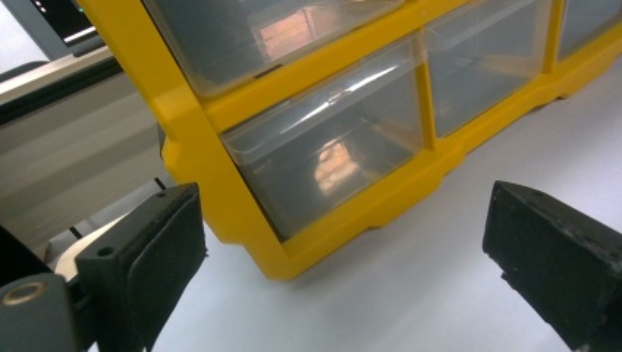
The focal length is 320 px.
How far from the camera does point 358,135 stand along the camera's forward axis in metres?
0.19

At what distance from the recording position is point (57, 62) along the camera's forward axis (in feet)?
4.04

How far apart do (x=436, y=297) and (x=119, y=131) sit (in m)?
1.43

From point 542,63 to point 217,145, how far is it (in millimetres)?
250

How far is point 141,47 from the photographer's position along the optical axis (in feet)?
0.36

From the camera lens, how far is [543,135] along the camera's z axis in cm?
22.8

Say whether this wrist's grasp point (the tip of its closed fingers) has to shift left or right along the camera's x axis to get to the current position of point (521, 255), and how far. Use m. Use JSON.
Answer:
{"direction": "right", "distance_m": 0.044}

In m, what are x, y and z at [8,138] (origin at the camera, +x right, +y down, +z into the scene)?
(-1.114, -0.138, 1.162)

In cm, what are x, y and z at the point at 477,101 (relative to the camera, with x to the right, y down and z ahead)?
(11.9, -5.3, 22.6)

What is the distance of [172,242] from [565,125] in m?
0.27

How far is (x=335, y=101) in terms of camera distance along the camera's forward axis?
154mm

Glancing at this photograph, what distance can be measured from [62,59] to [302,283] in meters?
1.54

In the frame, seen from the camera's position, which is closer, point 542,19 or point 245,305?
point 245,305

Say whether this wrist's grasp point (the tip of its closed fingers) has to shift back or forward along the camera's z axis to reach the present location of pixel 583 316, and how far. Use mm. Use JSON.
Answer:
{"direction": "back", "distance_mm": 49}

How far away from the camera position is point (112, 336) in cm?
6.2

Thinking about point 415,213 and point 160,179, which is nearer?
point 415,213

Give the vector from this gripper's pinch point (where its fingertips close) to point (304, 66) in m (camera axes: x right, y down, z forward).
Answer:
(-0.013, -0.057, 0.030)

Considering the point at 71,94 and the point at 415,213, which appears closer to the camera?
the point at 415,213

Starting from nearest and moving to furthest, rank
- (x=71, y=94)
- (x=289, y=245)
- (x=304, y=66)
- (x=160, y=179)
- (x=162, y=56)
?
(x=162, y=56) < (x=304, y=66) < (x=289, y=245) < (x=71, y=94) < (x=160, y=179)

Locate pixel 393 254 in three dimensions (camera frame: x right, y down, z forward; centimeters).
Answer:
(5.0, 4.7, 19.2)

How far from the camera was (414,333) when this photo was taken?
0.510 feet

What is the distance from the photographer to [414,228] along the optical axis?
20.2 centimetres

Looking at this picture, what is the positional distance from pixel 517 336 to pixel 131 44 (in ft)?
0.64

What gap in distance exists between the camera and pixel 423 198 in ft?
0.71

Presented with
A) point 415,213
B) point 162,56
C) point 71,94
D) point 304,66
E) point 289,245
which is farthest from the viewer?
point 71,94

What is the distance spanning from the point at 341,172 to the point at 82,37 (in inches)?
59.45

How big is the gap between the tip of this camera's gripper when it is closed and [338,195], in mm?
86
